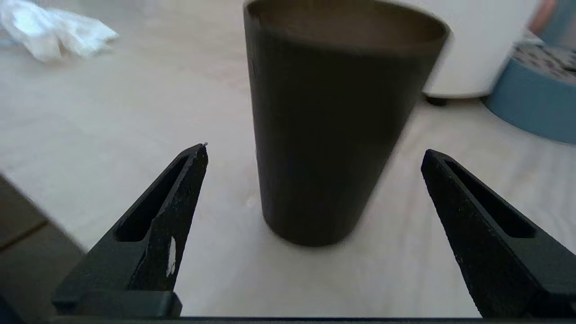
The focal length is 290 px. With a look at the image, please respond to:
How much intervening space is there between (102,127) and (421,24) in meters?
0.26

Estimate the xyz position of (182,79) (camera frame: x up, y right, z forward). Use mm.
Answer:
(99, -122, 335)

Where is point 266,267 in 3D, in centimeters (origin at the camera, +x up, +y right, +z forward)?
(-5.5, -1.2, 16.0)

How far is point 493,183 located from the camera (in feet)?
0.73

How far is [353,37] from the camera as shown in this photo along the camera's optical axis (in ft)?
0.46

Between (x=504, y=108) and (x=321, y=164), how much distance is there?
274mm

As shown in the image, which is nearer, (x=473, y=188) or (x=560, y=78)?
(x=473, y=188)

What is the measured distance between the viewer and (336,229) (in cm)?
16.1

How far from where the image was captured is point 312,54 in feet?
0.30

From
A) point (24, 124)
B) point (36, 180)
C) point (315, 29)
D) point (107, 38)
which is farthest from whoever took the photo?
point (107, 38)

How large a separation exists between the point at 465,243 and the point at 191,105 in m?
0.26

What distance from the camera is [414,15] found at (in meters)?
0.13

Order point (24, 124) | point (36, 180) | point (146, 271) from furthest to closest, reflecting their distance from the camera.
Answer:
1. point (24, 124)
2. point (36, 180)
3. point (146, 271)

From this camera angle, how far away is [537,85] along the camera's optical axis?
0.27 meters

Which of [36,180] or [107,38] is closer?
[36,180]

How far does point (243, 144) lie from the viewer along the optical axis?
245 millimetres

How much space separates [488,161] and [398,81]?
0.654 feet

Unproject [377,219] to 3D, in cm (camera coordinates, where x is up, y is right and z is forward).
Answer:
(-3.5, 5.8, 19.0)

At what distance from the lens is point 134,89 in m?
0.31

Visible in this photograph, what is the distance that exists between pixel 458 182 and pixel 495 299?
0.04 meters

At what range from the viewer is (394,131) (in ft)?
0.39

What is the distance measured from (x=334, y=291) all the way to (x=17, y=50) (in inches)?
18.71

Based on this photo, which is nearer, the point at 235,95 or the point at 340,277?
the point at 340,277
